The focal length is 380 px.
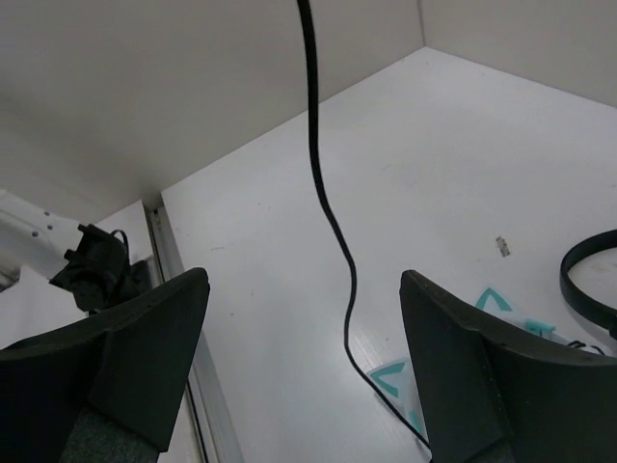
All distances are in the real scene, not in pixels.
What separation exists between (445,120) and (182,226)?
1.693 feet

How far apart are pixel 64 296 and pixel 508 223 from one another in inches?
28.58

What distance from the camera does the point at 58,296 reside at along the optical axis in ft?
2.18

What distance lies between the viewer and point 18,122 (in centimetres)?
62.8

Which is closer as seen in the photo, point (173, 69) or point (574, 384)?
point (574, 384)

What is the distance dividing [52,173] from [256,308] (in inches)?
19.38

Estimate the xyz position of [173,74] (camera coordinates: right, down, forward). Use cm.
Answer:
(-26.7, -28.5, 69.6)

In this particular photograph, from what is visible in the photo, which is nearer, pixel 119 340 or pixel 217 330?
pixel 119 340

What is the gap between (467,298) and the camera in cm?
43.6

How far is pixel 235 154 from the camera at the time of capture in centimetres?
81.3

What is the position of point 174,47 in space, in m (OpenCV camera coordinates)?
(-0.255, -0.325, 0.674)

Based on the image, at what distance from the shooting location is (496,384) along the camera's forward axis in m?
0.07

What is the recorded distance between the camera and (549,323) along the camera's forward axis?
1.278 feet

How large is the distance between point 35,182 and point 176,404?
0.76 m

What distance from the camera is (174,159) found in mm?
784

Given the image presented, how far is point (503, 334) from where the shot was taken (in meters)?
0.08

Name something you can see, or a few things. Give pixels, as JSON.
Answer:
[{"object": "black band", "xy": [588, 280]}]

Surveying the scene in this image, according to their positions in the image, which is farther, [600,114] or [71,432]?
[600,114]
